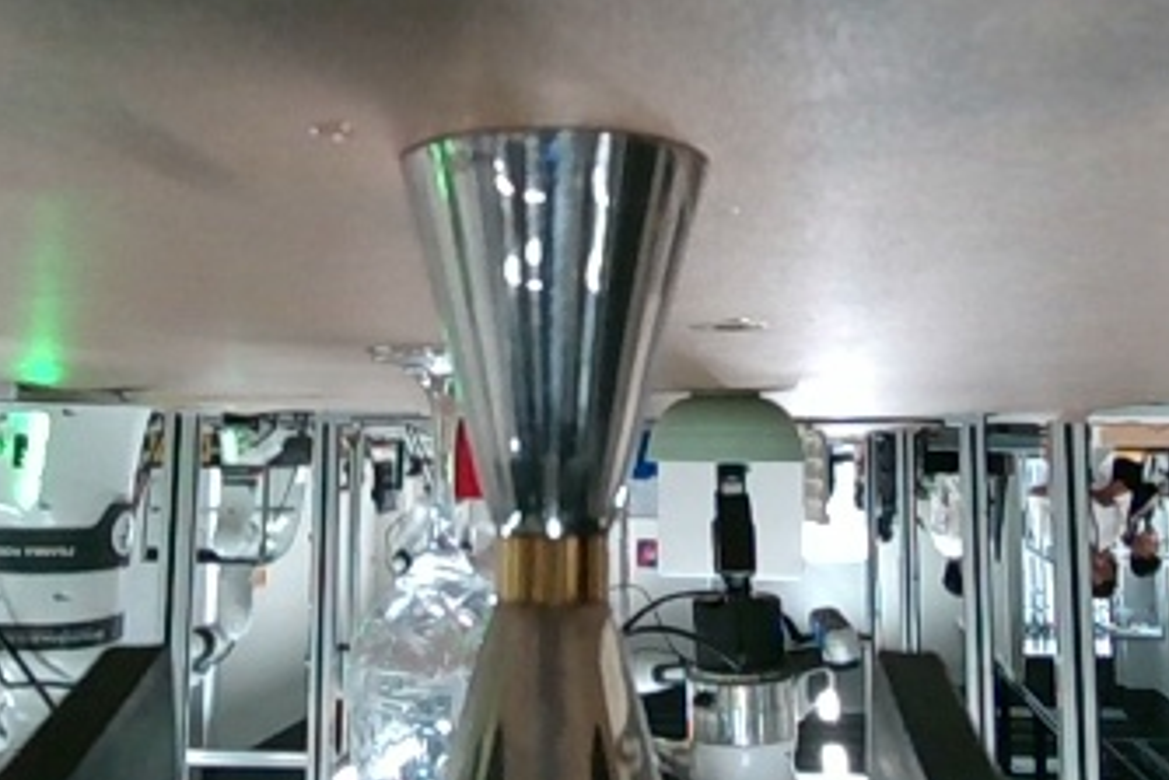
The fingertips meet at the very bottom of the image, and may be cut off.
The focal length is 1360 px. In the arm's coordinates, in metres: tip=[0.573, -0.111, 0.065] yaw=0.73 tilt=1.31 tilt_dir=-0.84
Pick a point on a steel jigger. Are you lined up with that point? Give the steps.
Steel jigger: at (551, 431)
Where the gripper would land if it went straight down: (519, 577)
Offset right in the picture: about 0.004 m
Offset up in the picture: about 0.002 m
Picture right, in the arm's axes = (cos(yaw), sin(yaw)) = (cos(0.73), sin(0.73)) = (0.745, 0.667)
Picture up, in the arm's axes = (-sin(yaw), cos(yaw)) = (-0.667, 0.745)
Move = offset right * picture right + offset up * picture up = 0.004 * (0.745, 0.667) + 0.002 * (-0.667, 0.745) = (0.002, 0.004) m
Target = tip + move = (0.573, -0.111) + (0.002, 0.004) = (0.575, -0.107) m
Distance to move = sqrt(0.002^2 + 0.004^2) = 0.004 m
Lined up (within 0.02 m)? 0.004 < 0.02, so yes
